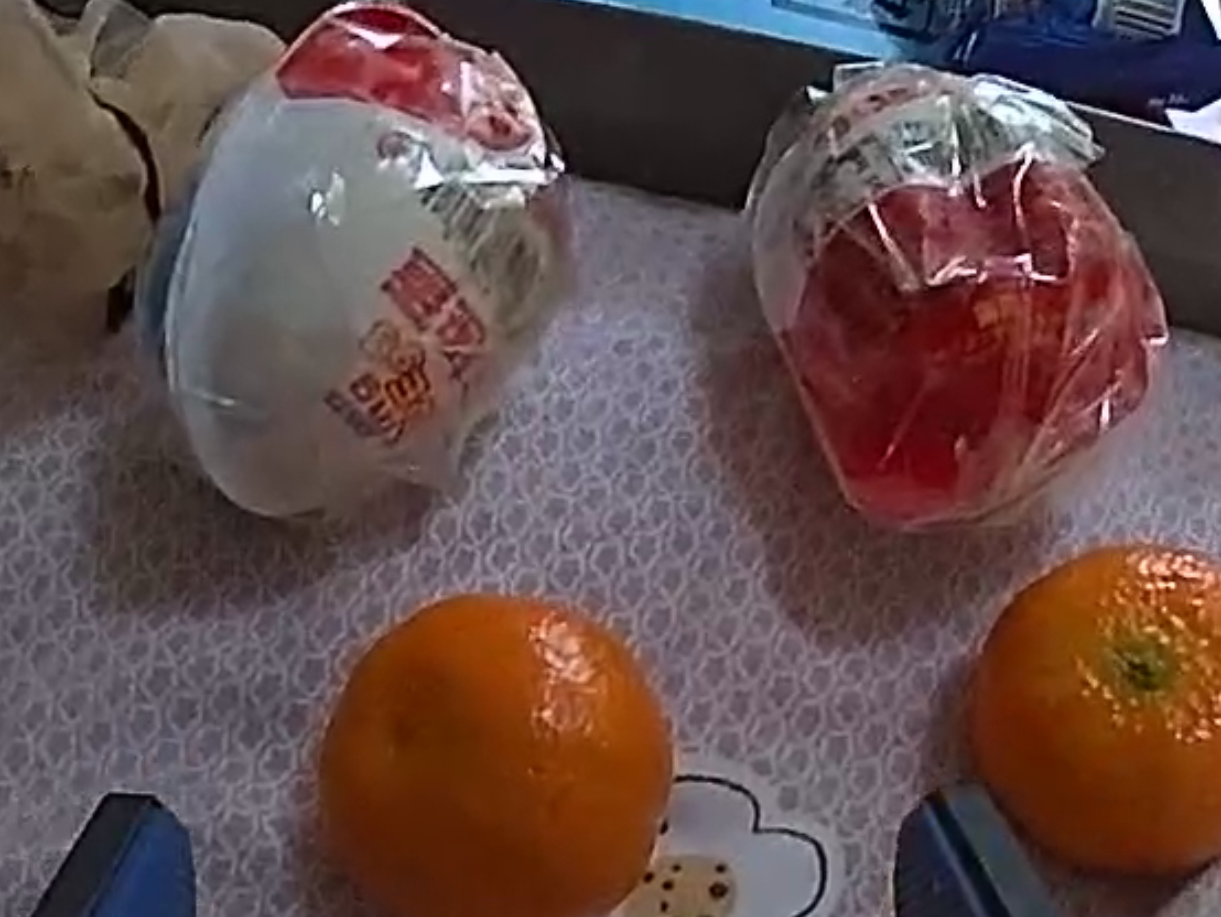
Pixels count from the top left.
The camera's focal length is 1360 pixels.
If the picture stays fixed, which way must the frame move to put the red toy egg seen at (955, 292) in the centre, right or left? Answer in JSON. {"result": "right"}
Seen by the camera, which item is not farther right, the red toy egg seen at (955, 292) or the blue-and-white toy egg seen at (360, 325)? Answer in JSON. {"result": "the blue-and-white toy egg"}
